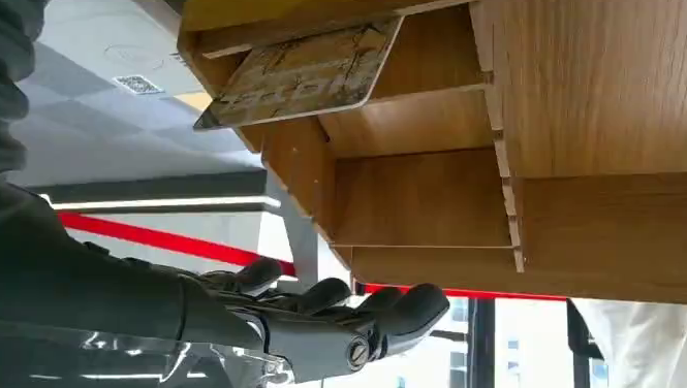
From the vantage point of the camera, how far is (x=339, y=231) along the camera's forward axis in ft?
0.825

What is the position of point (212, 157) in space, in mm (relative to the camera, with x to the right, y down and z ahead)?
(-981, -275, 3303)

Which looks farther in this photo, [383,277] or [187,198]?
[187,198]

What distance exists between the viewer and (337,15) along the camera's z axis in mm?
132

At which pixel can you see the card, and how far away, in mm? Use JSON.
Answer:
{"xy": [302, 73], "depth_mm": 123}

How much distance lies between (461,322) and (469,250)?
354.7 cm

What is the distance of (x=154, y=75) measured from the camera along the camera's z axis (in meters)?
0.263

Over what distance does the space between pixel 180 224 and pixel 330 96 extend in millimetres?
4037

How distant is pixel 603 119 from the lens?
0.197 m

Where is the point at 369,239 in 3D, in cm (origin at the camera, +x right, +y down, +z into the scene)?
(1.4, 2.5, 24.3)

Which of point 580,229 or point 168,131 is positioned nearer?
point 580,229

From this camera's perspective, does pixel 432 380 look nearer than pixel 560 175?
No

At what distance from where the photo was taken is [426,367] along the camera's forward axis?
142.87 inches

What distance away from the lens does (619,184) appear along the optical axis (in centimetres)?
22.2

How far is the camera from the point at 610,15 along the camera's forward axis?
0.160 metres

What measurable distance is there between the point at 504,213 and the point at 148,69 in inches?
8.34

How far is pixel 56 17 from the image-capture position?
21.1 centimetres

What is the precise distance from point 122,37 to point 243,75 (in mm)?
126
